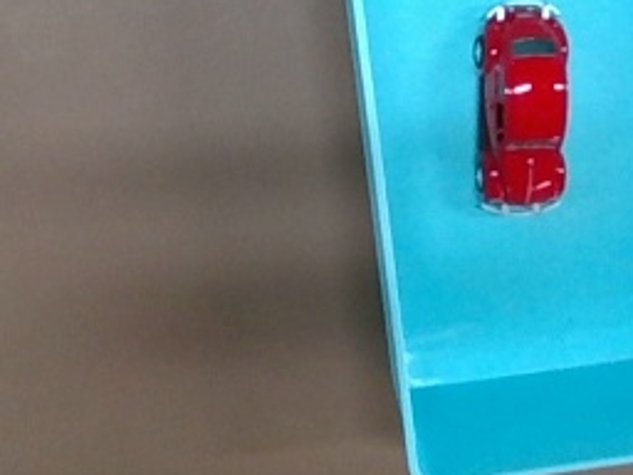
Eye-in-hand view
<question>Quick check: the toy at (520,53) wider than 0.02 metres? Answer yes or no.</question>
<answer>yes</answer>
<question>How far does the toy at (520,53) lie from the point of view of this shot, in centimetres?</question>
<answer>50.0 centimetres</answer>
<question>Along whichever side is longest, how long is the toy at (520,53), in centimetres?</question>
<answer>11.4 centimetres</answer>
